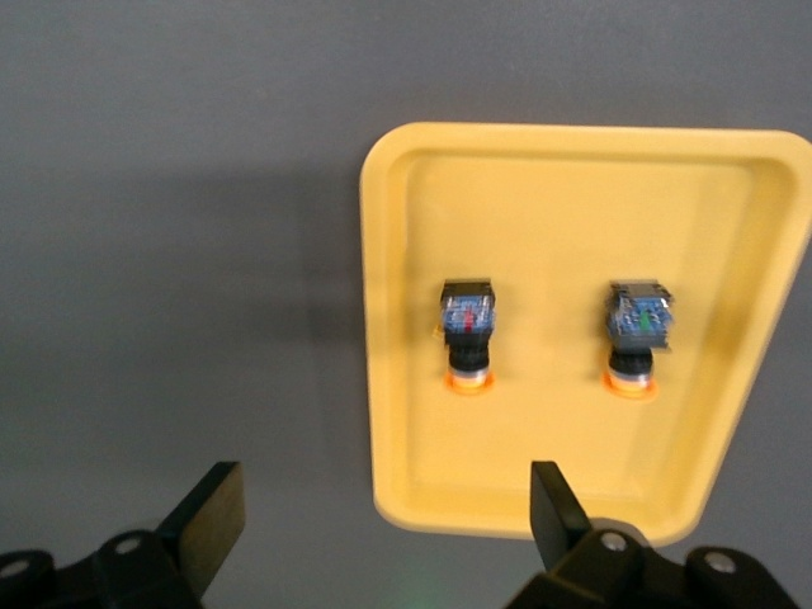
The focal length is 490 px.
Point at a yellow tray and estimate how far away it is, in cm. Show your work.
Pixel: (558, 190)
Edge pixels: (365, 329), (767, 340)
Apparent size = √((767 - 365)² + (340 - 329)²) = 402 px
Physical size ≈ 26.6 cm
Distance = focal length × physical size / apparent size = 490 × 26.6 / 402 = 32.4 cm
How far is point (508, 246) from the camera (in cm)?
33.3
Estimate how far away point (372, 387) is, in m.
0.367
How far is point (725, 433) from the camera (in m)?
0.354
